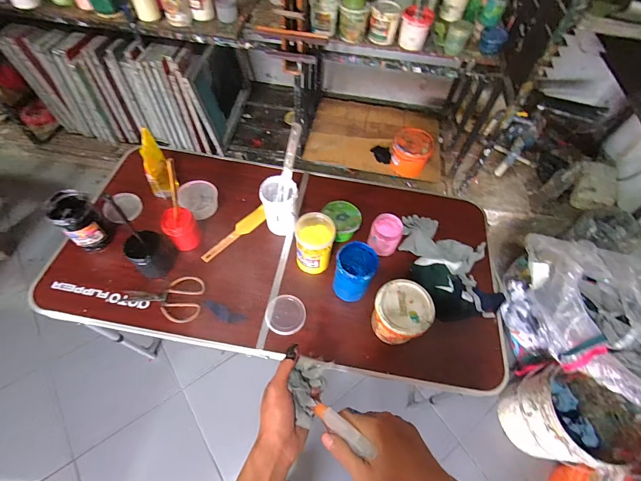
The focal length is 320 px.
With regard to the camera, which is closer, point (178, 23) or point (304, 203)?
point (304, 203)

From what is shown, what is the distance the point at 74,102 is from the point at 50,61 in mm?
222

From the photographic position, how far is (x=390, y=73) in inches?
81.08

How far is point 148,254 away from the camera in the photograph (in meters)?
0.84

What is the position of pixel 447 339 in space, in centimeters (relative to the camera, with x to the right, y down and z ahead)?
(31.3, 24.3, 79.2)

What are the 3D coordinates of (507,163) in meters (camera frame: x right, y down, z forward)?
(1.062, -0.437, 1.800)

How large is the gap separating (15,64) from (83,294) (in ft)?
5.04

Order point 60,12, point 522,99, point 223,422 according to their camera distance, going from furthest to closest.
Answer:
point 60,12, point 223,422, point 522,99

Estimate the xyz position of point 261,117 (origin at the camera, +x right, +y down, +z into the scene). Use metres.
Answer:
(-0.388, -0.815, 2.127)

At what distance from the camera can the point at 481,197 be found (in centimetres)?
182.6

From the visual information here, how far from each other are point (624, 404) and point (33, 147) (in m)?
2.97

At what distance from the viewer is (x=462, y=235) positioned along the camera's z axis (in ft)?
3.33

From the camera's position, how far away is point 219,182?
1030 mm

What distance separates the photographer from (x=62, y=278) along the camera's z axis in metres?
0.85

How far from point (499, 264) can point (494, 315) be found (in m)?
1.15

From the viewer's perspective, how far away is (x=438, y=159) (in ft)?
6.25

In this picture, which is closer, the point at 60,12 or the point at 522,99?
the point at 522,99

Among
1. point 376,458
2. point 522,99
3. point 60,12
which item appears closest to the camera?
point 376,458

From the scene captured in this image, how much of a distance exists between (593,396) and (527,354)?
0.24 metres

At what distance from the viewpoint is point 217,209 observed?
982mm

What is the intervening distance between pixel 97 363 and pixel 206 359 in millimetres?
419

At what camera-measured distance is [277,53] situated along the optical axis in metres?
1.36

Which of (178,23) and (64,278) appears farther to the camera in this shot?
(178,23)
